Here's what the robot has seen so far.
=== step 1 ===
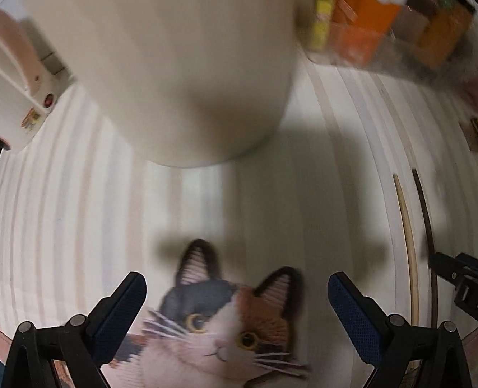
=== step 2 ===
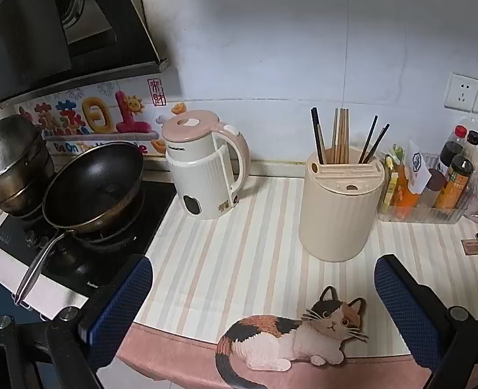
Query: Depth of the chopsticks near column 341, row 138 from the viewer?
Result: 46.9 cm
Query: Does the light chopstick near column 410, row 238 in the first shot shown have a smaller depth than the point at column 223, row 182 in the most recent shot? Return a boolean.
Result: true
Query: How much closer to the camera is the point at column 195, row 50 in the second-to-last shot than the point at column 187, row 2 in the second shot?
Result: 37.6 cm
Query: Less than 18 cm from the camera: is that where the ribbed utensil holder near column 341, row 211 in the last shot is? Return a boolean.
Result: false
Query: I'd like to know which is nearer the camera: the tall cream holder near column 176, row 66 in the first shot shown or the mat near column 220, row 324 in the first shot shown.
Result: the tall cream holder
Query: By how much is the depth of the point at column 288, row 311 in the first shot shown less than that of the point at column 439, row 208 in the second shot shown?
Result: 38.6 cm
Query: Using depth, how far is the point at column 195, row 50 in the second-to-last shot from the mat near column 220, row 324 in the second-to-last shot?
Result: 17.0 cm
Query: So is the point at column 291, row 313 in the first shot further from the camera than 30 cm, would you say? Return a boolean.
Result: false
